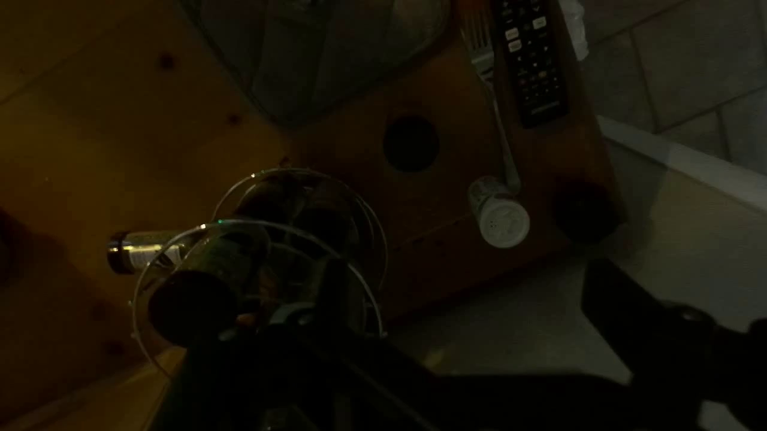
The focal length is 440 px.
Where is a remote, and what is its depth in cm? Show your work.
Pixel: (533, 66)
Endpoints: (506, 65), (558, 53)
Span in the image = sqrt((558 - 506)^2 + (65 - 53)^2) = 53 px
Physical span: about 4.4 cm
Distance from the camera = focal length * physical span / span in the image = 440 * 4.4 / 53 = 36.5 cm
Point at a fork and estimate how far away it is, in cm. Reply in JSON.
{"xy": [500, 120], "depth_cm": 42.3}
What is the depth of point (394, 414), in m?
0.08
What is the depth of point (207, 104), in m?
0.43
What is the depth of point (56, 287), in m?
0.52
